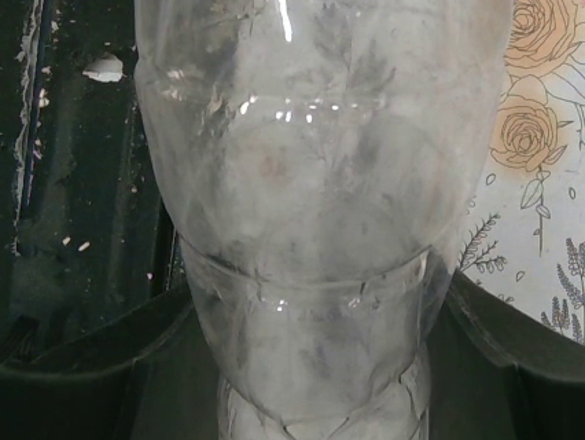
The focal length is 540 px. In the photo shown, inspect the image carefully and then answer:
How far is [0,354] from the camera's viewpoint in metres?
0.249

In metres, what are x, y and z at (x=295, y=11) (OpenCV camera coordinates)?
(0.000, -0.025, 0.063)

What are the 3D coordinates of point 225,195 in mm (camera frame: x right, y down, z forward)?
(-8, -3, 70)

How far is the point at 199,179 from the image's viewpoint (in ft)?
0.233

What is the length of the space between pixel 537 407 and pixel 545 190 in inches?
6.21

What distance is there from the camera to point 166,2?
0.069 metres

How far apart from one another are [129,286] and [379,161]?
18.9 centimetres

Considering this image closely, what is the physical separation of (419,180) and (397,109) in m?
0.010

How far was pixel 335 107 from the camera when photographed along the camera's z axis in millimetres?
65

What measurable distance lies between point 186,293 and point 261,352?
1.26 inches

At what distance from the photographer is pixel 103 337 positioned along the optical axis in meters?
0.088

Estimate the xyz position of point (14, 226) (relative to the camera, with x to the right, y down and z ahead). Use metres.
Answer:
(-0.119, 0.002, 0.240)

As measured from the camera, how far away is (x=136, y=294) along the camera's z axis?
0.771ft

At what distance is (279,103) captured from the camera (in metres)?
0.065

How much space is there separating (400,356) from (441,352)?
0.019 metres

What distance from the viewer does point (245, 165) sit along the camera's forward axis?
6.8 cm

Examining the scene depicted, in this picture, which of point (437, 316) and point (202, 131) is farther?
point (437, 316)

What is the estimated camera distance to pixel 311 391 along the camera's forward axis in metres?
0.081

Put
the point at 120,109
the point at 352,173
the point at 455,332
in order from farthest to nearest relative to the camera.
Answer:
the point at 120,109 > the point at 455,332 > the point at 352,173

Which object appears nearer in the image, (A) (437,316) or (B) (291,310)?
(B) (291,310)

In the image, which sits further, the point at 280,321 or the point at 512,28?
the point at 512,28

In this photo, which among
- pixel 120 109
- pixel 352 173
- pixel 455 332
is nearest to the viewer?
pixel 352 173

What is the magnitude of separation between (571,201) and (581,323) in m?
0.045
